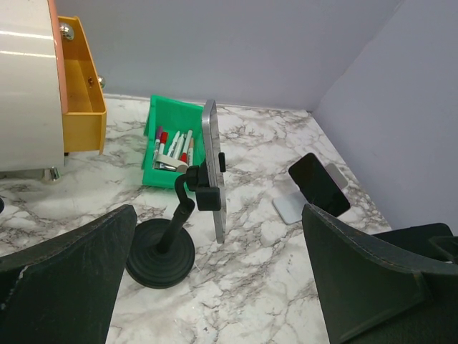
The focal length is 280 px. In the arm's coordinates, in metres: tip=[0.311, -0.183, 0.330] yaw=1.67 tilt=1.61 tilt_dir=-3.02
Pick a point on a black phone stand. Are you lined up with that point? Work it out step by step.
Black phone stand: at (162, 252)
Where the gripper would land if lowered straight down: (124, 340)
Offset right in the picture ≈ 0.024 m
Offset up in the picture ≈ 0.118 m
Picture right, in the arm's axes = (cos(yaw), sin(yaw)) = (cos(1.67), sin(1.67)) = (-0.099, 0.995)
Picture up, in the arm's axes = (-sin(yaw), cos(yaw)) = (-0.995, -0.099)
Move = offset right · picture right + offset up · picture up = 0.024 · (-0.099, 0.995) + 0.118 · (-0.995, -0.099) = (-0.120, 0.012) m
New position = tip + move = (0.311, -0.183) + (-0.120, 0.012) = (0.191, -0.171) m
Distance to move = √((-0.120)² + 0.012²) = 0.121 m
Lined up (within 0.02 m)? 0.121 ≥ 0.02, so no
